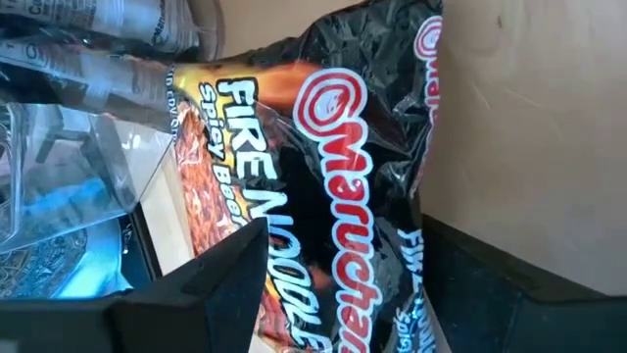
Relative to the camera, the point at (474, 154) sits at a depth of 4 in.
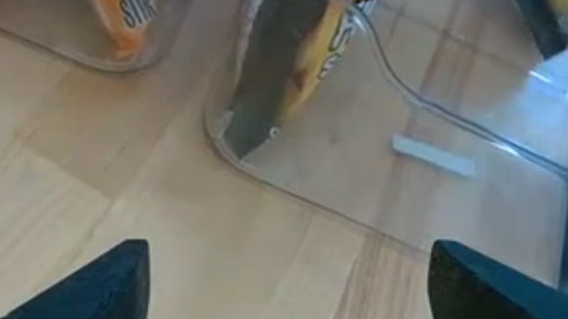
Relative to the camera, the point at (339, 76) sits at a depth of 12 in.
